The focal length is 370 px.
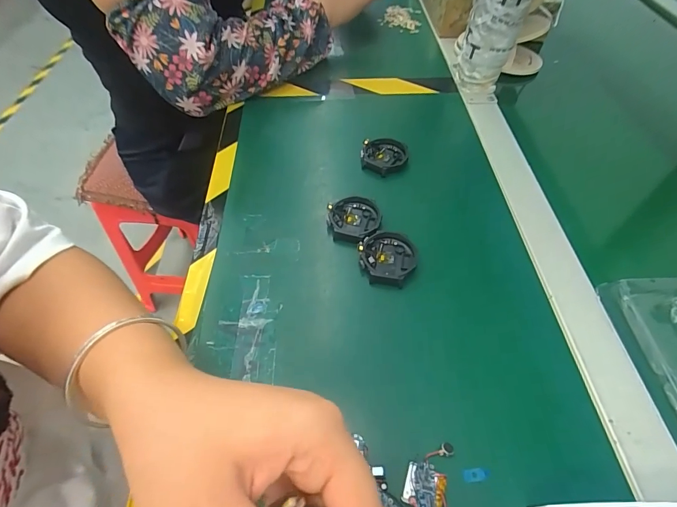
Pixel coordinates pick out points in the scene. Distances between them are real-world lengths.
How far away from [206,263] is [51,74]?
213.5 centimetres

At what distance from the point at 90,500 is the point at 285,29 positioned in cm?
51.2

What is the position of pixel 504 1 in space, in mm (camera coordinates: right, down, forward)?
(175, -265, 386)

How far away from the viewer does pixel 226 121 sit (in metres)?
0.455

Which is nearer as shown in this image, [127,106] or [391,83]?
[391,83]

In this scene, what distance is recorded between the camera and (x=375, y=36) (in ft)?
1.921

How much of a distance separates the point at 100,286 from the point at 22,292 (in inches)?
1.62

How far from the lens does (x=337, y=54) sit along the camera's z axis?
622 mm

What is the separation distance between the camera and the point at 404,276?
1.010 feet

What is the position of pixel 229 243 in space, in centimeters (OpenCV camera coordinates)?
(-9.9, -0.9, 33.3)

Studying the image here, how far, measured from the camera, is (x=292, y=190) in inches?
14.96

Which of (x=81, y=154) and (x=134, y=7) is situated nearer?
(x=134, y=7)

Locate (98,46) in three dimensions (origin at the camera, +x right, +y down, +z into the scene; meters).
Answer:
(-0.314, -0.271, 0.480)

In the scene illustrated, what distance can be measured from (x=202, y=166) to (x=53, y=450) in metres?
0.446

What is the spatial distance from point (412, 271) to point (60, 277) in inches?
9.92

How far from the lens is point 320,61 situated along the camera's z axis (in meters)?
0.526

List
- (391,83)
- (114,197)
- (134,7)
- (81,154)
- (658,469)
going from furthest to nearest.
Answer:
(81,154) > (114,197) > (391,83) > (134,7) > (658,469)

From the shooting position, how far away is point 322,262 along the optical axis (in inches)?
12.80

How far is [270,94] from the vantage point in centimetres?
47.9

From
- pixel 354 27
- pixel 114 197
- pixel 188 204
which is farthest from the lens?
pixel 114 197

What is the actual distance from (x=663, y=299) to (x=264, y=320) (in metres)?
0.332

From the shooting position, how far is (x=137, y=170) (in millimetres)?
667

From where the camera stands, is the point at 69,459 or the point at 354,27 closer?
the point at 69,459
